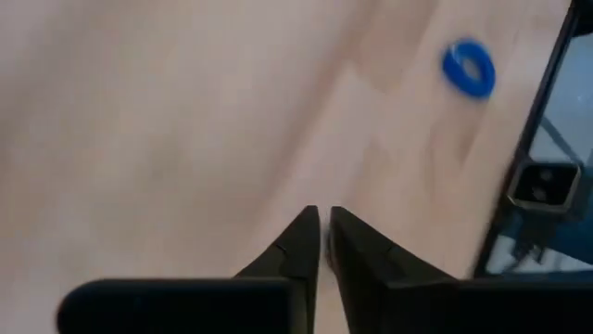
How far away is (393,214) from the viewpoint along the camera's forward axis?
0.223 m

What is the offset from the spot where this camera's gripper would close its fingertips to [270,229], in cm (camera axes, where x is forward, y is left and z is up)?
(7.5, 2.8, -1.8)

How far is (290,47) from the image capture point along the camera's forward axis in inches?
7.43

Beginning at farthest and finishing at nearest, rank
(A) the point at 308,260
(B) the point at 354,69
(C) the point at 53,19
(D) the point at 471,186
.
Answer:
(D) the point at 471,186
(B) the point at 354,69
(C) the point at 53,19
(A) the point at 308,260

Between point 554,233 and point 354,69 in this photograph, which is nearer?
point 354,69

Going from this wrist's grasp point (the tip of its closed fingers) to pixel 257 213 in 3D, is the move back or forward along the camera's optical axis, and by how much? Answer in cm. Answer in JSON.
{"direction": "forward", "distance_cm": 7.2}

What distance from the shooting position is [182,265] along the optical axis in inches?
6.50

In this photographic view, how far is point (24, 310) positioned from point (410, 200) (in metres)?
0.235

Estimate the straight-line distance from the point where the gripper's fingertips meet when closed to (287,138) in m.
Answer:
0.090

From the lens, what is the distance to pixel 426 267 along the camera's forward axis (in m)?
0.062

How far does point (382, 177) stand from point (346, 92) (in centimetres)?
6.6

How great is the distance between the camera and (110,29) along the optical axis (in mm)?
150

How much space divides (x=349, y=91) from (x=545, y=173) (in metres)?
0.191

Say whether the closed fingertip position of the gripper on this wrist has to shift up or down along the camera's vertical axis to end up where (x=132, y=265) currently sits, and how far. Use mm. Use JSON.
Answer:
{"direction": "down", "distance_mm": 31}

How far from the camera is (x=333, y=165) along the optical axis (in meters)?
0.202

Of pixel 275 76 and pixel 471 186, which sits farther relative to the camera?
pixel 471 186

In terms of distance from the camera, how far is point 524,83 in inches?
11.25

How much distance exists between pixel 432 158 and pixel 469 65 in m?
0.087

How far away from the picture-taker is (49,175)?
0.141 metres

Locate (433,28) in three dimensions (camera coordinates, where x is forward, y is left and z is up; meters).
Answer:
(0.237, -0.107, 0.113)

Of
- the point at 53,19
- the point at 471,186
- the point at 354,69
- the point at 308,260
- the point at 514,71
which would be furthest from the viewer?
the point at 514,71

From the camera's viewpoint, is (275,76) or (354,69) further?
(354,69)

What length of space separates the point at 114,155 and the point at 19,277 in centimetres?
6.8

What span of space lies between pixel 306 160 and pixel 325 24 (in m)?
0.091

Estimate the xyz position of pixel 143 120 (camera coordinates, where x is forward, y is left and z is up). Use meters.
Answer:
(0.156, 0.082, 0.026)

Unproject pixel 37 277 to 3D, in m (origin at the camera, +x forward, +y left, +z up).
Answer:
(0.140, 0.123, -0.051)

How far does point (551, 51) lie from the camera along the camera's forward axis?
30.3 cm
